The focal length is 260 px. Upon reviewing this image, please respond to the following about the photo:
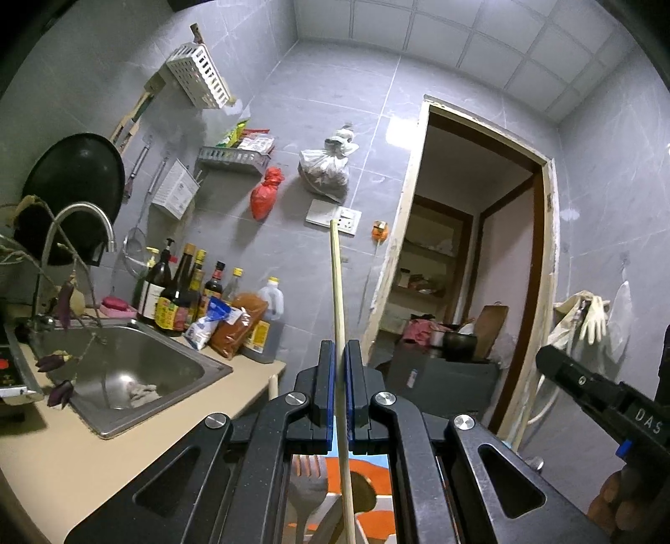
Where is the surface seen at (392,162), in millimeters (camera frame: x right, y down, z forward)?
(208, -446, 868)

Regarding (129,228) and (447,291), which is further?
(447,291)

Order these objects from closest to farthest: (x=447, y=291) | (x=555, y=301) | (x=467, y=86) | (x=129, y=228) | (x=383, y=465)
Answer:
(x=383, y=465), (x=129, y=228), (x=555, y=301), (x=467, y=86), (x=447, y=291)

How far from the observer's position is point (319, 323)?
0.81 m

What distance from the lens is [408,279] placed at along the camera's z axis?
2.16m

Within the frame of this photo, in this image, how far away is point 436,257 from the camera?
2.18m

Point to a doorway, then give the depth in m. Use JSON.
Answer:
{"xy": [473, 272], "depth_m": 1.936}

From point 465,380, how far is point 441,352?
1.012 feet

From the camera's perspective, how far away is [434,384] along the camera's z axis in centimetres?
112.9

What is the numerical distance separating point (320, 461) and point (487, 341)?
1491mm

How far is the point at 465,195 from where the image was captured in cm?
209.5

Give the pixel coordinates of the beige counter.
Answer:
[84, 452]

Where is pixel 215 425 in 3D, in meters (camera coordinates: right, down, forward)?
(-0.036, 0.042, 0.061)

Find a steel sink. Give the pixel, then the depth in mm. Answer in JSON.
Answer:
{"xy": [126, 368], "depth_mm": 479}

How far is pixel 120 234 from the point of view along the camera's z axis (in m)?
0.54

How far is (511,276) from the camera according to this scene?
1355 millimetres

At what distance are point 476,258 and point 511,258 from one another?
0.54 m

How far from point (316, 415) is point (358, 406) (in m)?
0.01

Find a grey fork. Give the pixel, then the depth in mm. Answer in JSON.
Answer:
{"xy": [308, 486], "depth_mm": 111}

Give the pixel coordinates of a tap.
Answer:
[83, 206]

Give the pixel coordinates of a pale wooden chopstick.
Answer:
[336,285]

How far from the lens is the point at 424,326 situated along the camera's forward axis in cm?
178.7
